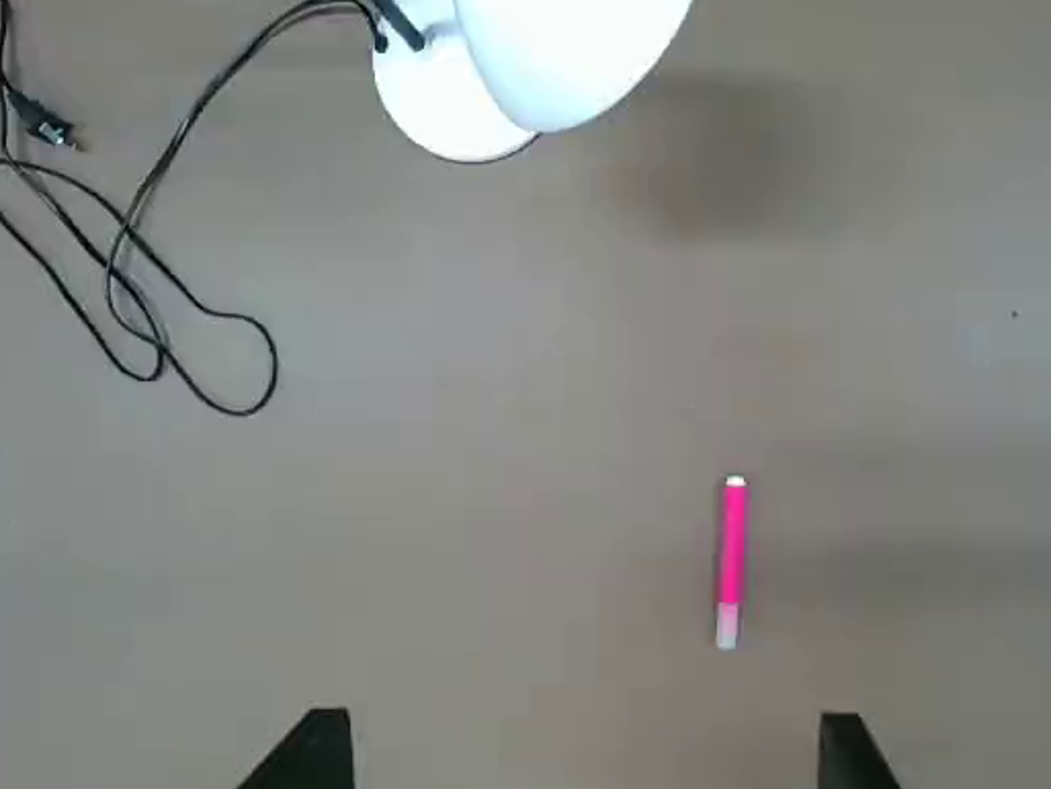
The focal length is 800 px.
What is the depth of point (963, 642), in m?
0.620
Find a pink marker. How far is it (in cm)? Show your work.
Position in the image: (736, 486)
Opposite edges: (728, 648), (734, 476)
Size in the image = √((734 - 728)² + (648 - 476)²) = 172 px
True size ≈ 13.4 cm
Depth = focal length · true size / size in the image = 800 · 13.4 / 172 = 62.3 cm
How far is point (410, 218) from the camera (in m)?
0.593
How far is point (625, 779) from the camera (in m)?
0.634
